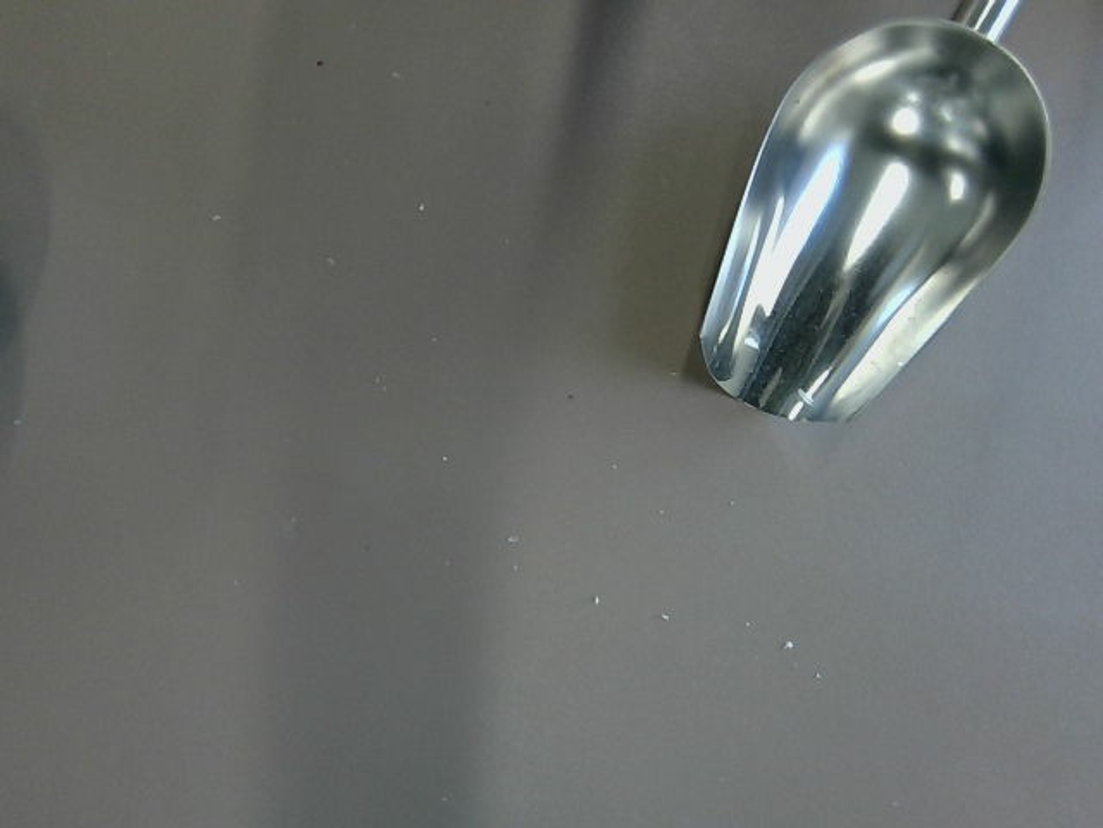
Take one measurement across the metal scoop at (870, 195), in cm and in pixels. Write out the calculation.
Actual span ≈ 9.2 cm
Endpoints: (763, 145), (998, 256)
Apparent span = √((998 − 763)² + (256 − 145)²) = 260 px
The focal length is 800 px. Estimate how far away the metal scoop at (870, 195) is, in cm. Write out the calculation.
Depth = focal length × actual span ÷ apparent span = 800 × 9.2 ÷ 260 = 28.3 cm
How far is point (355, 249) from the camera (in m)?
0.320
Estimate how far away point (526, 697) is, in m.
0.327
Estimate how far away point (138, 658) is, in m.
0.330
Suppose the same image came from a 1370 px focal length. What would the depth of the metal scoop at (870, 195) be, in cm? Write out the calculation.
Depth = focal length × actual span ÷ apparent span = 1370 × 9.2 ÷ 260 = 48.5 cm
